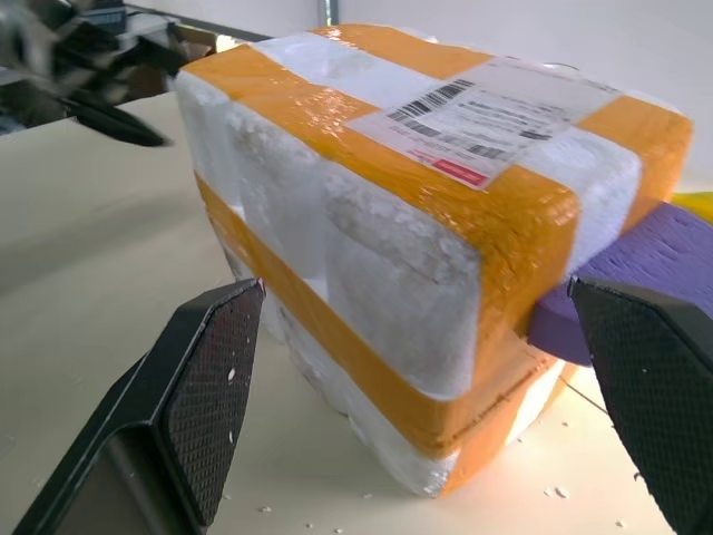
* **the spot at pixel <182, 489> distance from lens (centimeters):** 6.2
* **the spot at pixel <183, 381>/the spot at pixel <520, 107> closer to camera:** spot at pixel <183, 381>
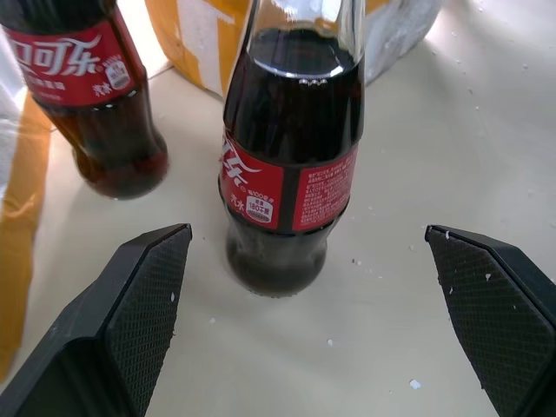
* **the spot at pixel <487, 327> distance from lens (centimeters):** 7.4
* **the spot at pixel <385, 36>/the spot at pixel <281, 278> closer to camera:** spot at pixel <281, 278>
